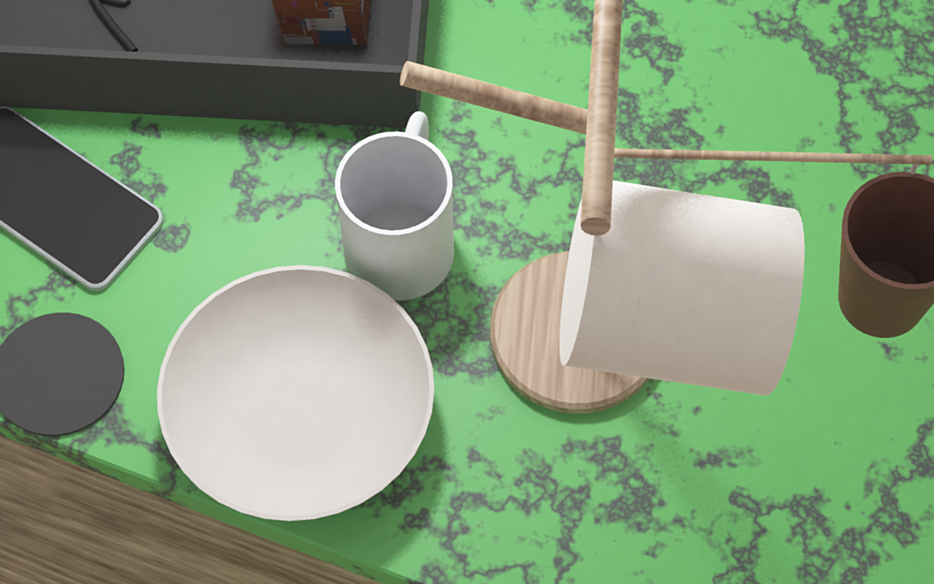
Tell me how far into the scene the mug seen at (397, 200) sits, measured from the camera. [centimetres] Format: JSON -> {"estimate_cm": 149}
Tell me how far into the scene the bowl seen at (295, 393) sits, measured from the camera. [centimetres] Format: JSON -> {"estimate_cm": 143}
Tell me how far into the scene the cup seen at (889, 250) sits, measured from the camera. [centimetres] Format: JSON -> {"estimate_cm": 128}
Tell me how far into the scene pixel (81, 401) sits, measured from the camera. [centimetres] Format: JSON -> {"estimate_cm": 143}
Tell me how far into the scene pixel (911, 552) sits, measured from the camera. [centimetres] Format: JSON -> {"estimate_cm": 138}
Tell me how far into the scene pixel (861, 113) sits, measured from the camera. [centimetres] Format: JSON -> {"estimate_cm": 153}
